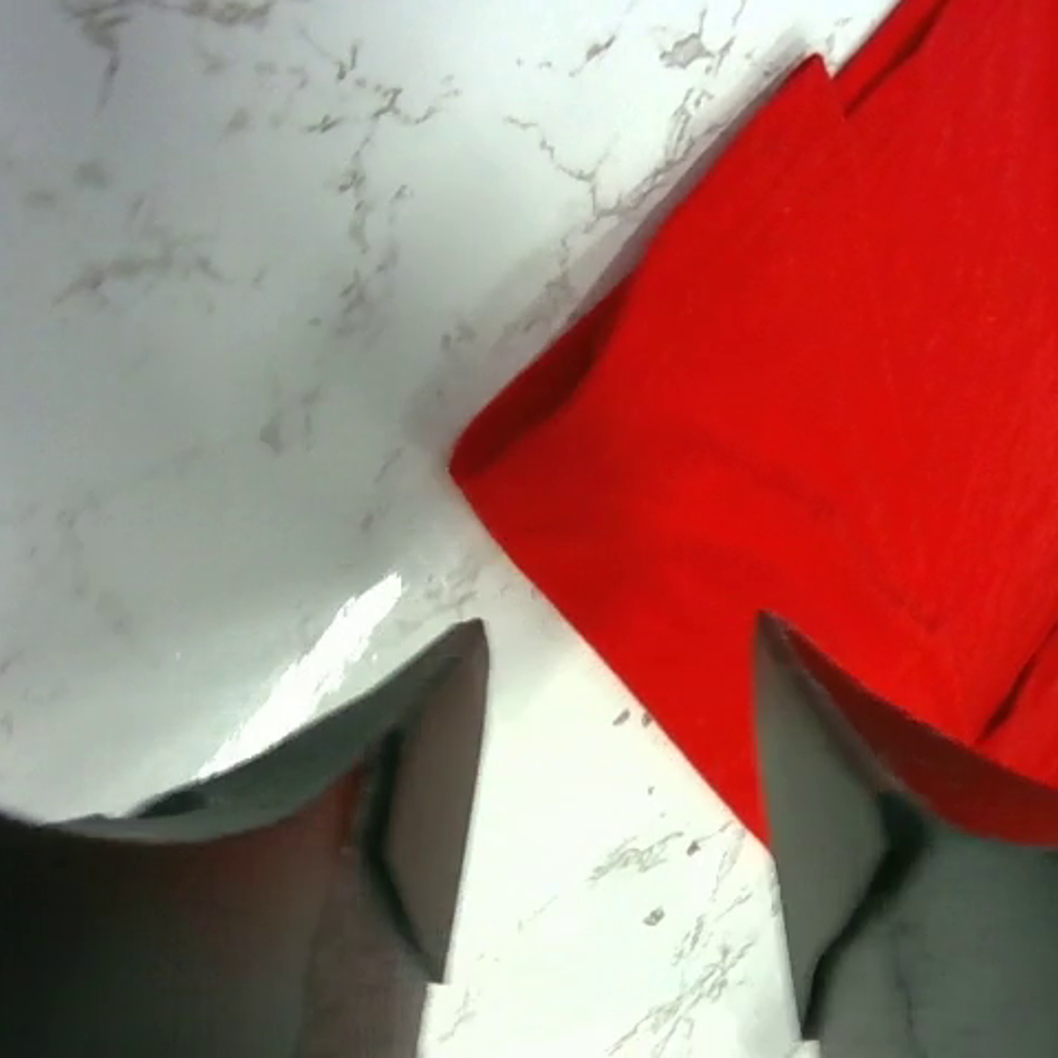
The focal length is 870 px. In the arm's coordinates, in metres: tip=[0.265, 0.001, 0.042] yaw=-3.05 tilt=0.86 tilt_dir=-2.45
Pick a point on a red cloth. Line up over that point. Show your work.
Red cloth: pixel (884, 406)
Going straight down, the gripper lands at: (494, 572)
Offset right in the image ≈ 0.137 m
Offset up in the image ≈ 0.005 m
Image right, in the arm's axes = (cos(yaw), sin(yaw)) = (cos(-3.05), sin(-3.05)) = (-0.996, -0.091)
Image up, in the arm's axes = (-sin(yaw), cos(yaw)) = (0.091, -0.996)
Move = offset right * image right + offset up * image up = 0.137 * (-0.996, -0.091) + 0.005 * (0.091, -0.996) = (-0.136, -0.017) m
New position = tip + move = (0.265, 0.001) + (-0.136, -0.017) = (0.129, -0.016) m
Distance to move = sqrt((-0.136)^2 + (-0.017)^2) = 0.137 m
Already lined up (within 0.02 m)? 0.137 >= 0.02, so no
